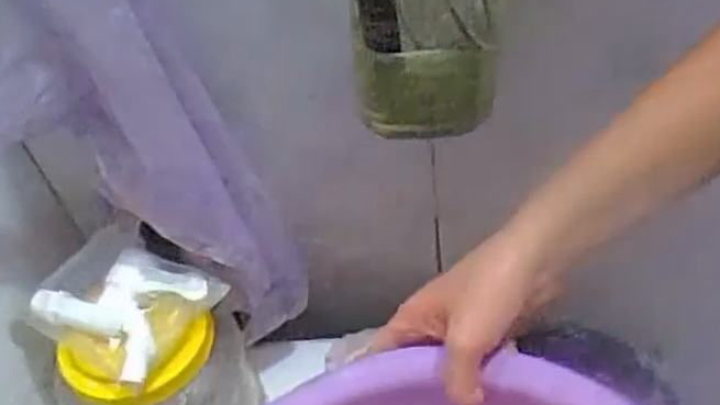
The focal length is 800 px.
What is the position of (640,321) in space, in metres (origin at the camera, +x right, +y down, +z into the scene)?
(0.151, 0.064, 0.422)

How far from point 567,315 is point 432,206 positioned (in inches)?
9.76

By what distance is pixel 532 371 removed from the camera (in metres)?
0.43

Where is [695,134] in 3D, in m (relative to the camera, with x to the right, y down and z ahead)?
(0.175, -0.035, 0.411)

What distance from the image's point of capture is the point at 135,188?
50.1 cm

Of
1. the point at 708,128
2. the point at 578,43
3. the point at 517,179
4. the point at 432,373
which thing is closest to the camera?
the point at 708,128

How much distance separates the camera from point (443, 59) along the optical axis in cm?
47.1

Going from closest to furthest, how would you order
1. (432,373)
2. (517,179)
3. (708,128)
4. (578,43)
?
(708,128) → (432,373) → (578,43) → (517,179)

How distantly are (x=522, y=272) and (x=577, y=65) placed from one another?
0.21m

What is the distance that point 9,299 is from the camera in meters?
0.58

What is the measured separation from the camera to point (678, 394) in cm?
41.9

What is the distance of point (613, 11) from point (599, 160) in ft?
0.54

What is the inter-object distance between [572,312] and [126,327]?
292 millimetres

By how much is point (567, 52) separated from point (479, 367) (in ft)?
0.81

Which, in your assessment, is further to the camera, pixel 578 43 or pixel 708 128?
pixel 578 43

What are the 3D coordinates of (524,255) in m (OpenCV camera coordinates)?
(0.089, 0.029, 0.429)

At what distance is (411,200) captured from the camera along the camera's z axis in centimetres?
65.5

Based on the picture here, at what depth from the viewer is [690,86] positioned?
426mm

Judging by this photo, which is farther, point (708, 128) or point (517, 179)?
point (517, 179)

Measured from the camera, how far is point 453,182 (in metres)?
0.65

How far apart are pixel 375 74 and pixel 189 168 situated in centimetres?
12.8

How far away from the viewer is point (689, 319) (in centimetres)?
41.5
